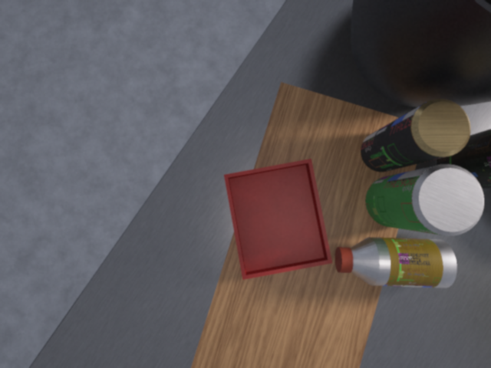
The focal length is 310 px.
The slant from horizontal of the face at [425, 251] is 37 deg.
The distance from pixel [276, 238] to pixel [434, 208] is 181 mm.
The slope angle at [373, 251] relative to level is 46 deg.
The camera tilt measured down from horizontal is 86 deg.
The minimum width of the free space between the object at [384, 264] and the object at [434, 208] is 11 mm.
